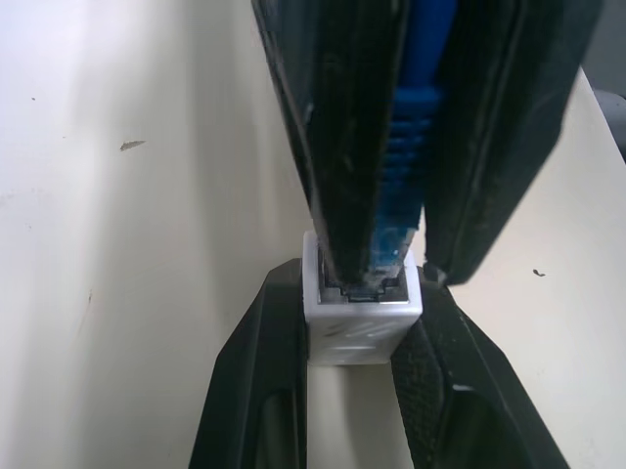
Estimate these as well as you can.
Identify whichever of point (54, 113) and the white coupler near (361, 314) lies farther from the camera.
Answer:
point (54, 113)
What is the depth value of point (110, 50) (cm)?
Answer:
around 12.7 centimetres
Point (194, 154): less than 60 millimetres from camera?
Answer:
no
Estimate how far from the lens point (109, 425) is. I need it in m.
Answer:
around 0.084 metres
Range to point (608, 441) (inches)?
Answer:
around 3.6 inches
